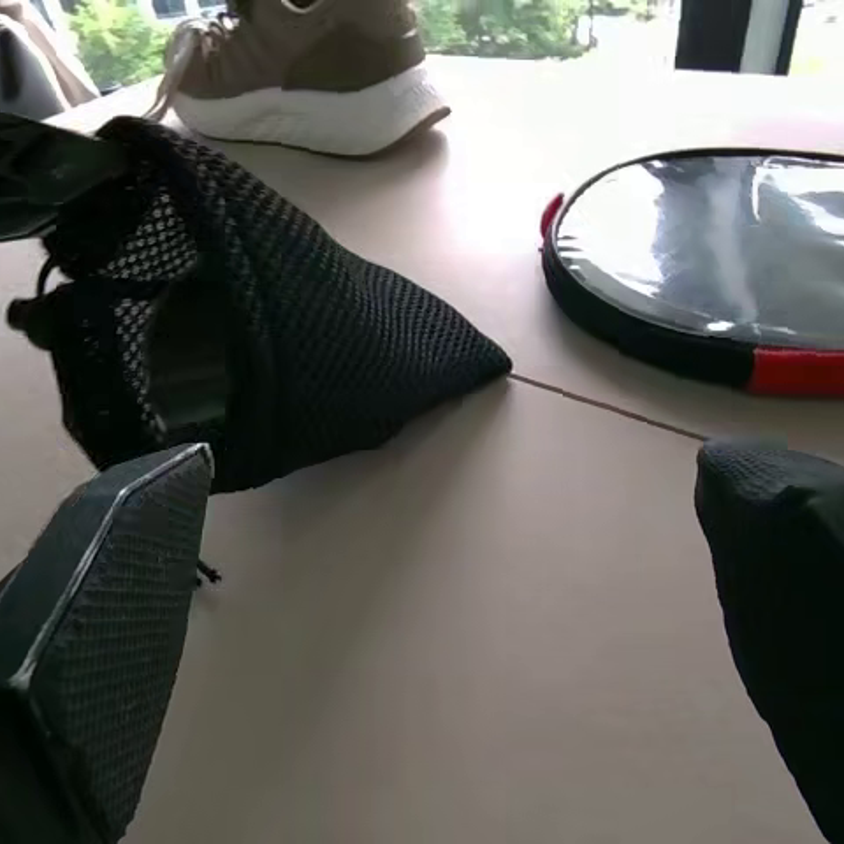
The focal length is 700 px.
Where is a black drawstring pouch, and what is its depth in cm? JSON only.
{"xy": [211, 280], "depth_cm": 17.1}
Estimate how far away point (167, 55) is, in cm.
51.9
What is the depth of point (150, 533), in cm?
7.7
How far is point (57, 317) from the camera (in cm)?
17.2
